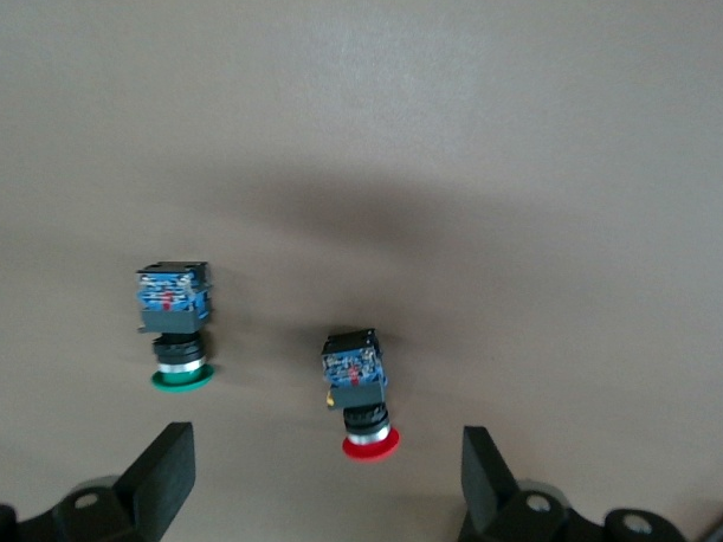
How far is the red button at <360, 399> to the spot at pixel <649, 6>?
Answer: 27.0cm
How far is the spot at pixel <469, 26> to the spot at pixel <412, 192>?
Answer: 9.4cm
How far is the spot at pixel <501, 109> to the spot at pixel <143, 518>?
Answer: 24.9cm
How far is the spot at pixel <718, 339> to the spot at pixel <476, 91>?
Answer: 22.1cm
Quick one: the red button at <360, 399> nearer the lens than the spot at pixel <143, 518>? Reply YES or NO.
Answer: NO
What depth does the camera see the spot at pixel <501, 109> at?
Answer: 25.8cm
